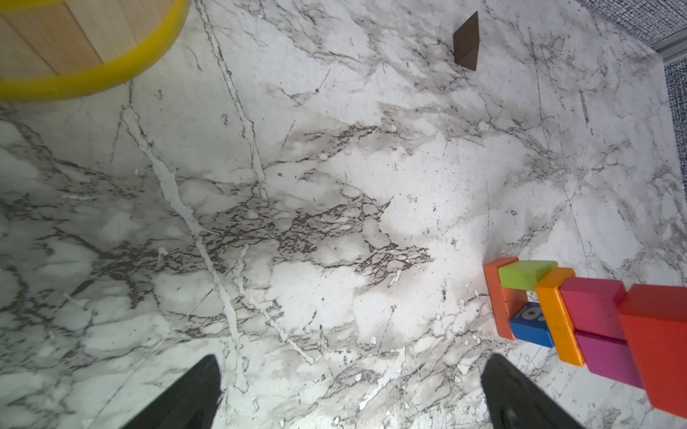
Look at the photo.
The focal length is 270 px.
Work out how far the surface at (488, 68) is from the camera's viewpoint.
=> 27.1 centimeters.
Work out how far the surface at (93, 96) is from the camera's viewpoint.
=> 14.1 centimeters.
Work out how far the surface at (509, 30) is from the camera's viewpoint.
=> 29.2 centimeters.
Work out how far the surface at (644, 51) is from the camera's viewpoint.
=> 43.8 centimeters.
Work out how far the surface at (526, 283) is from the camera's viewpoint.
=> 20.0 centimeters.
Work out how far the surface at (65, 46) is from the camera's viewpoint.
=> 11.5 centimeters.
